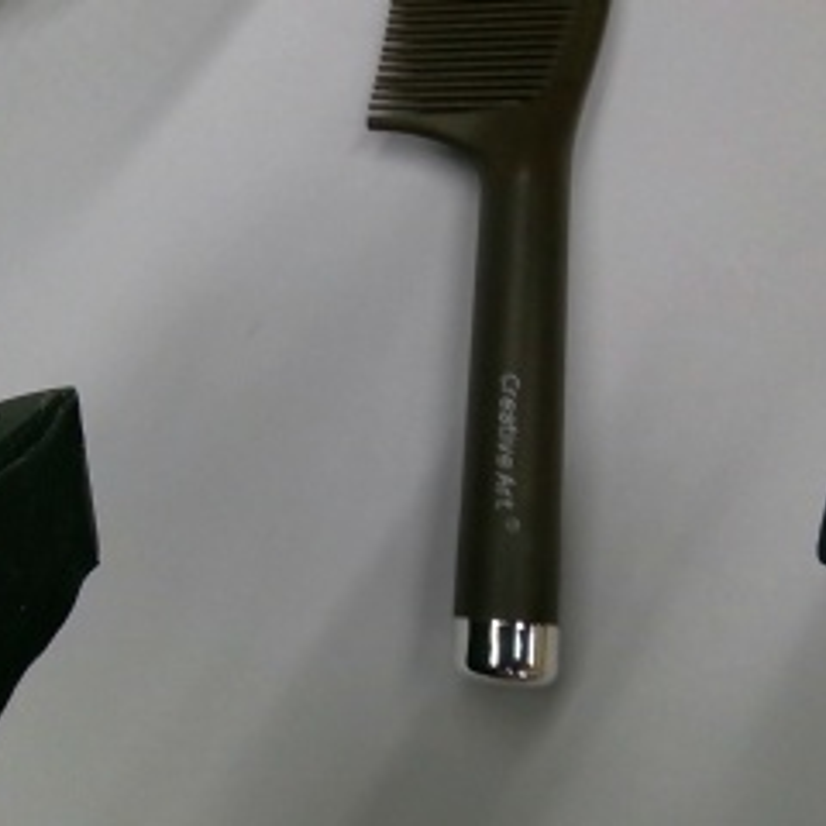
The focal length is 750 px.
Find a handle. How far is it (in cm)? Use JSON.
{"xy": [521, 304], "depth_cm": 14.6}
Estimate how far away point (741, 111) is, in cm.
16.8
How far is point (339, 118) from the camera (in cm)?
17.3
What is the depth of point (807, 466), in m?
0.150
